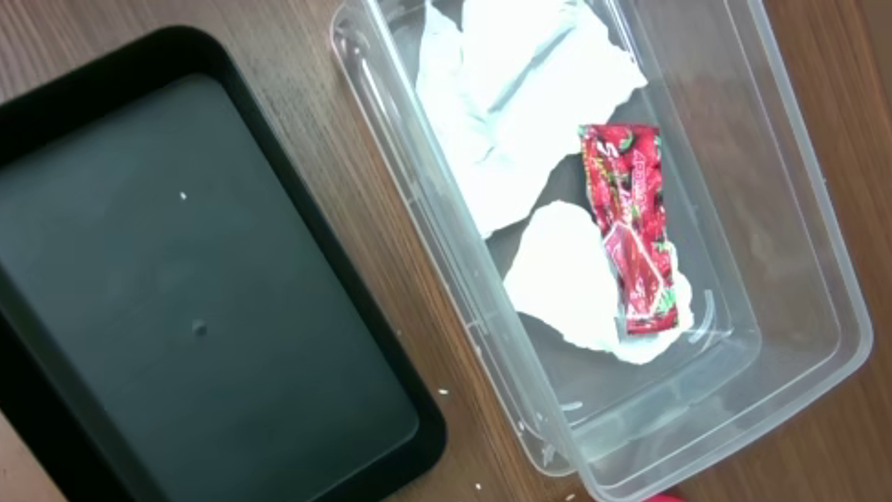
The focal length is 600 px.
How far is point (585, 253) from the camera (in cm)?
37.1
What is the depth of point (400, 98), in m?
0.302
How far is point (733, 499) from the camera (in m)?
0.435
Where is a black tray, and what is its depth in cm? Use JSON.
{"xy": [99, 229], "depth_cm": 32.8}
